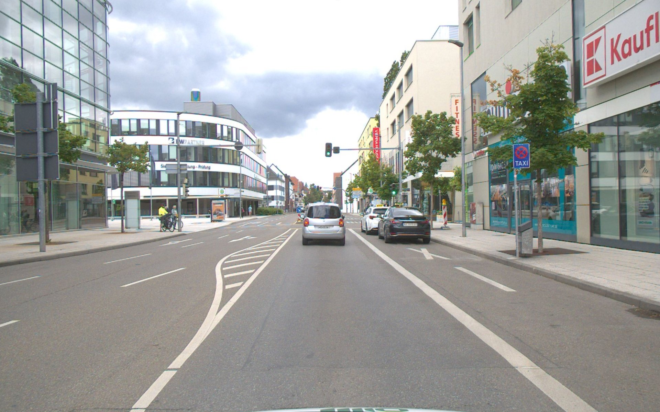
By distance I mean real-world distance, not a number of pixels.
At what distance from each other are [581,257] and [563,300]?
578cm

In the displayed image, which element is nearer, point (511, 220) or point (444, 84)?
point (511, 220)

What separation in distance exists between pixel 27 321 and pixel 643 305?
890cm

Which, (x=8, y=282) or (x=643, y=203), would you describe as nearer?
(x=8, y=282)

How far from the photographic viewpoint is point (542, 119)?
53.4 ft

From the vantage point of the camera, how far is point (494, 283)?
10.8 metres

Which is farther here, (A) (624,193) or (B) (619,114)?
(A) (624,193)

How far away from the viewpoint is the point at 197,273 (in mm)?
12117

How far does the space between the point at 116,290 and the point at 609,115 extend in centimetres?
1425

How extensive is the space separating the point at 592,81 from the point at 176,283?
1333cm

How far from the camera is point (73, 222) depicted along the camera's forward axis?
121 feet

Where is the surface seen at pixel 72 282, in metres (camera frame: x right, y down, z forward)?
(-5.45, 1.58, 11.51)

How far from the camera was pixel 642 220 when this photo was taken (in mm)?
17004

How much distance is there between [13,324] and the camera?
7.24 m

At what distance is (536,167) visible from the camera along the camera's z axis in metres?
15.5

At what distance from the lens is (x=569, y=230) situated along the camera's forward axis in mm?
19501

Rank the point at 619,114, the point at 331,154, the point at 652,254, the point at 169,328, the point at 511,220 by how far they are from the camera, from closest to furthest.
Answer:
the point at 169,328
the point at 652,254
the point at 619,114
the point at 511,220
the point at 331,154

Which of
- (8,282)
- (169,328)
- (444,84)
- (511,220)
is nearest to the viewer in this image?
(169,328)

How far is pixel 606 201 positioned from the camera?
1744 cm

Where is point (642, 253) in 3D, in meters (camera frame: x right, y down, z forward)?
(7.83, 1.24, 14.13)

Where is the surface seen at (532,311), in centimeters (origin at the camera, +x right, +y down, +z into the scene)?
(283, 148, 795)

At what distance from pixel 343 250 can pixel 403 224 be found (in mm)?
4292

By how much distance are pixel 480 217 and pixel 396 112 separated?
35.9 metres
